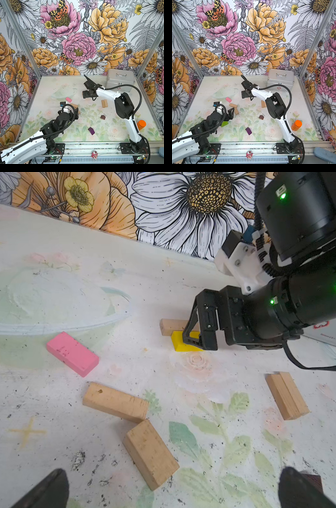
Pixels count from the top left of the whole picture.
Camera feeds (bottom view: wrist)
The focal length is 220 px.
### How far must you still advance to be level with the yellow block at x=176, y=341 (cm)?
It's 27.0 cm.

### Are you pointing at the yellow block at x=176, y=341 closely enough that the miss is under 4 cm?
no

